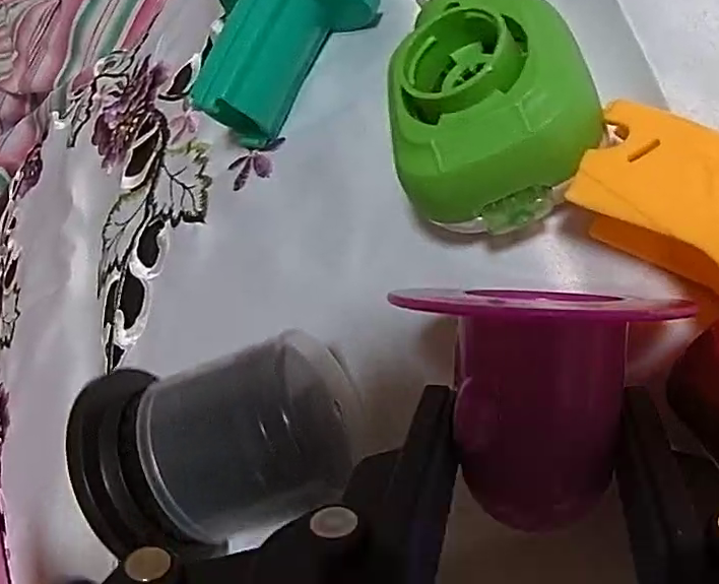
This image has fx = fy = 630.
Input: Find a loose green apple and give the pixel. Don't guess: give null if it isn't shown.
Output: null
Input: Which of the surface at (239,348) and the surface at (179,572) is at the greater distance from the camera?
Output: The surface at (239,348)
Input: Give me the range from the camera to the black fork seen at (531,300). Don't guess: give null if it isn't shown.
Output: null
Input: Range to the canister seen at (223,445)? Don't guess: give null if it isn't shown.
Output: 13.3 cm
Input: From the camera's point of view, is the surface at (638,410) more than 20 cm away?
Output: No
